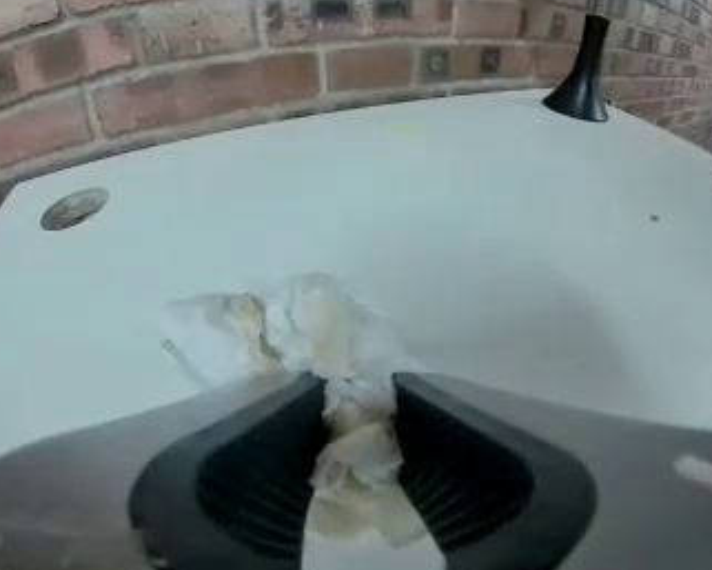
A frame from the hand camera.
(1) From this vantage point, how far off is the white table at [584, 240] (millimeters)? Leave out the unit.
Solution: 199
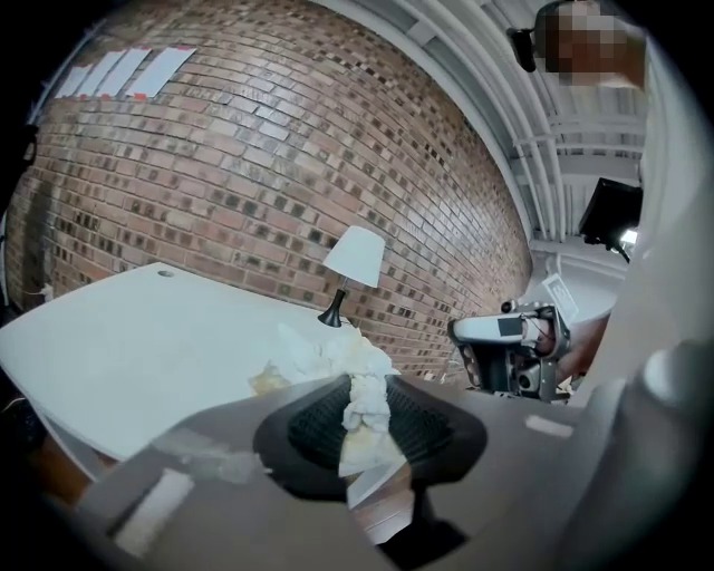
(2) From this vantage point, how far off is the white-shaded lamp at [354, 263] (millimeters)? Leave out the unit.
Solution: 529
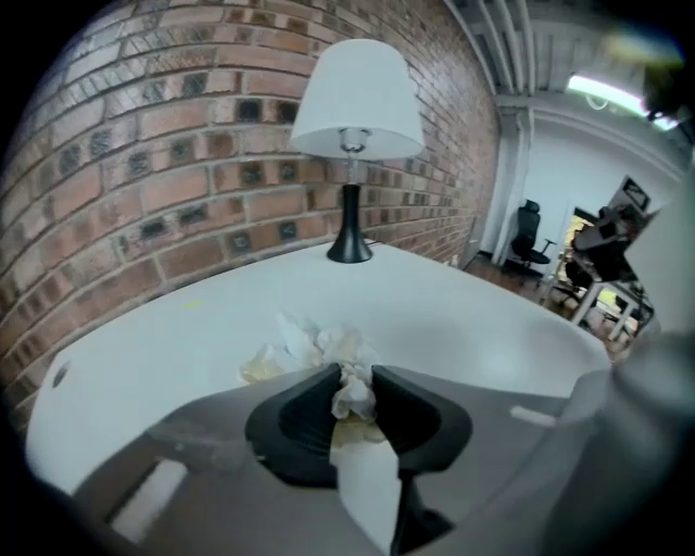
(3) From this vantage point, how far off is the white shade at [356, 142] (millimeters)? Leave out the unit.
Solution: 203
